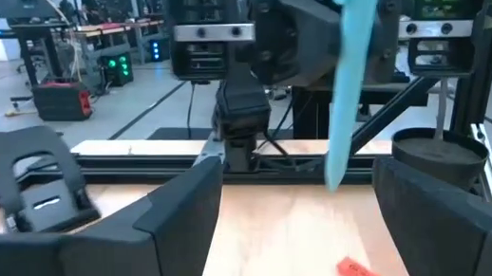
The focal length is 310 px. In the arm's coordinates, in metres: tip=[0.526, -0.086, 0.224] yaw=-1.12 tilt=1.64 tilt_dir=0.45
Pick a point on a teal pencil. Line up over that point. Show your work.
Teal pencil: at (352, 48)
Spot straight below the gripper: below the picture
Error right in the picture ≈ 0.019 m
Error up in the picture ≈ 0.007 m
Picture right, in the arm's axes = (cos(yaw), sin(yaw)) = (cos(-1.12), sin(-1.12)) = (0.436, -0.900)
Picture up, in the arm's axes = (-sin(yaw), cos(yaw)) = (0.900, 0.436)
Move = error right × picture right + error up × picture up = 0.019 × (0.436, -0.900) + 0.007 × (0.900, 0.436) = (0.015, -0.014) m
Target = tip + move = (0.526, -0.086) + (0.015, -0.014) = (0.541, -0.100) m
Length of the move = √(0.015² + (-0.014)²) = 0.021 m
Lined up before the move (within 0.02 m)? 0.021 ≥ 0.02, so no
